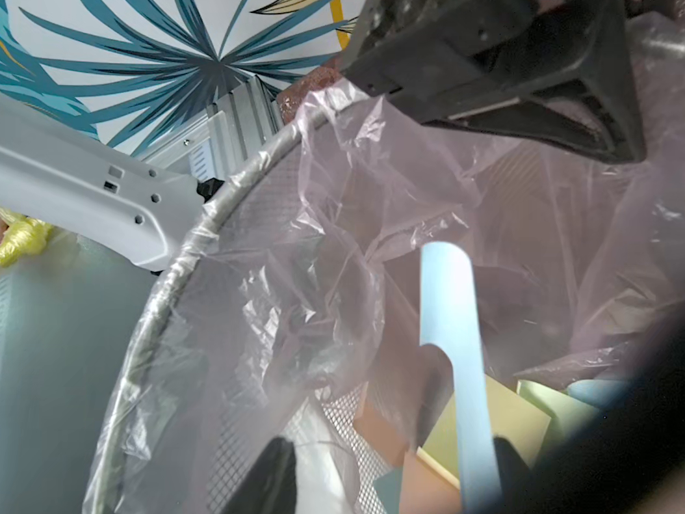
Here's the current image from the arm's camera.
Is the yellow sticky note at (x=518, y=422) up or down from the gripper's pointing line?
down
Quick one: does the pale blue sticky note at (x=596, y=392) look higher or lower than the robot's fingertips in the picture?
higher
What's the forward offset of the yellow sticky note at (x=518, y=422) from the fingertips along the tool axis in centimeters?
11 centimetres
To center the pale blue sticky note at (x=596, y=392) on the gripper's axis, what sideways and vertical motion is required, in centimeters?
right by 11 centimetres, down by 10 centimetres
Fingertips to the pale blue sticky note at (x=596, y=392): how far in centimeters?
19 centimetres
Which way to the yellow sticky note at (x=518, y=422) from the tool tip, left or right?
right
